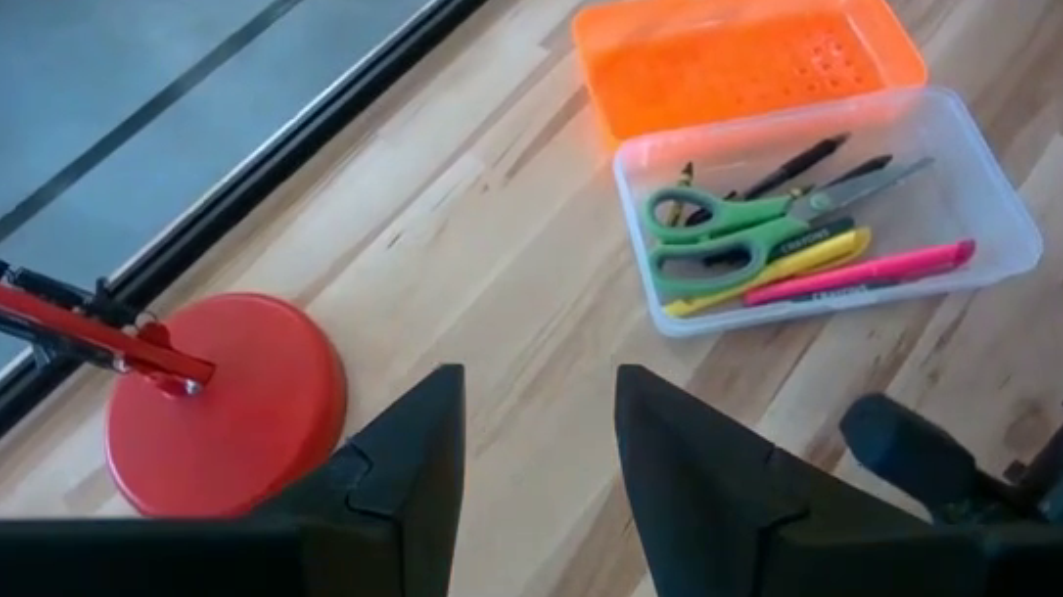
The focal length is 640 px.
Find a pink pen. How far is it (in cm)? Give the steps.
Pixel: (923, 263)
Edge pixels: (744, 298), (974, 252)
Apparent span = sqrt((974 - 744)**2 + (298 - 252)**2) = 235 px
True span ~ 13.8 cm
Depth = focal length * true span / apparent span = 640 * 13.8 / 235 = 37.6 cm
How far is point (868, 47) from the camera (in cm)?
45.6
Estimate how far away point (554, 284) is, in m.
0.414
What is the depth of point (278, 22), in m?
1.932
